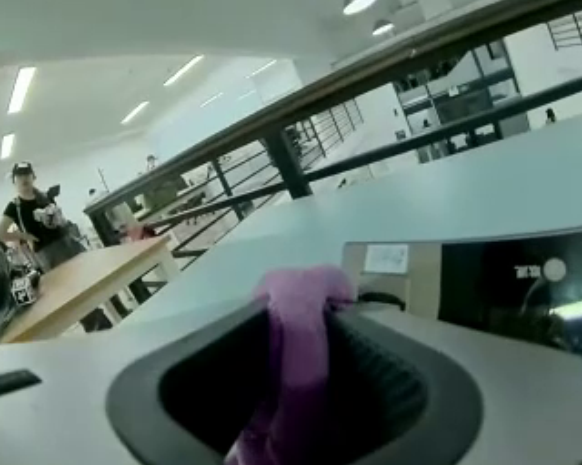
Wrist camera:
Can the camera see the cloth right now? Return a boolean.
True

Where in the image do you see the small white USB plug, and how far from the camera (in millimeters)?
Can't see any small white USB plug.

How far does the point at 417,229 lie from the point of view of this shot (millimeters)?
342

